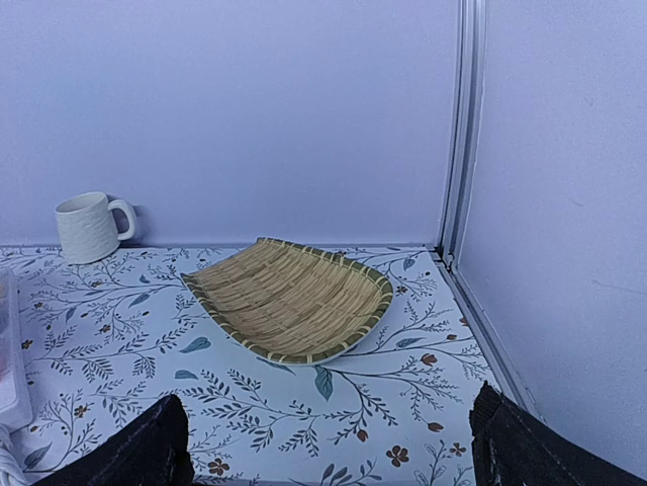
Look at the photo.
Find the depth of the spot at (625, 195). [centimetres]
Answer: ~17.4 centimetres
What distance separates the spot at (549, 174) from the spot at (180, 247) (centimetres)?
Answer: ~49.1 centimetres
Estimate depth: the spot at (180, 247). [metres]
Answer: ~0.497 metres
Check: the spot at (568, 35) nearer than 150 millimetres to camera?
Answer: No
